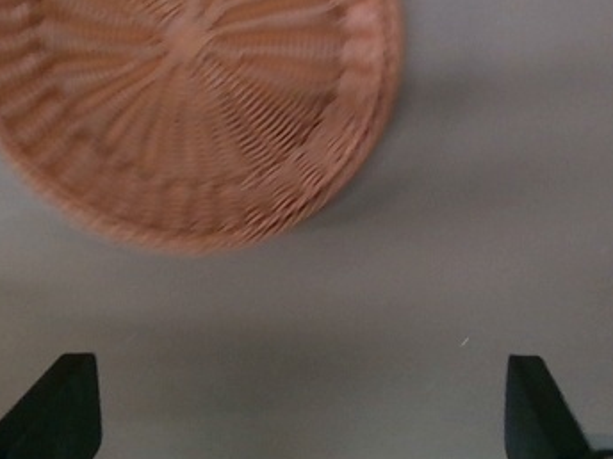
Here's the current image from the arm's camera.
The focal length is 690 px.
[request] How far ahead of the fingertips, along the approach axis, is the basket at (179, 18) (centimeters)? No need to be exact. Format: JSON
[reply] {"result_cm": 35}
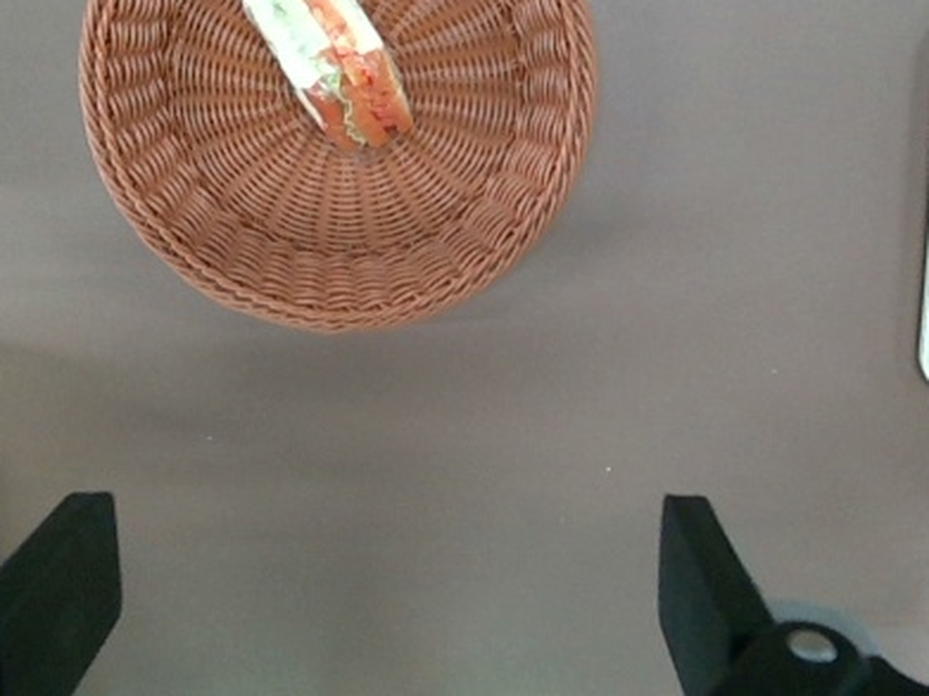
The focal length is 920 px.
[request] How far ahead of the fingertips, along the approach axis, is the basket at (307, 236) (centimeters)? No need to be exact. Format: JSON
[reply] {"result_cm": 42}
